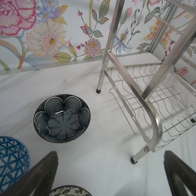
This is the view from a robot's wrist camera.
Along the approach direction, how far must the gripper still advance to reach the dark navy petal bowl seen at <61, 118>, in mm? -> 168 mm
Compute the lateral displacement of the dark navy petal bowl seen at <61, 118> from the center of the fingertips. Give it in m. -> left 0.12 m
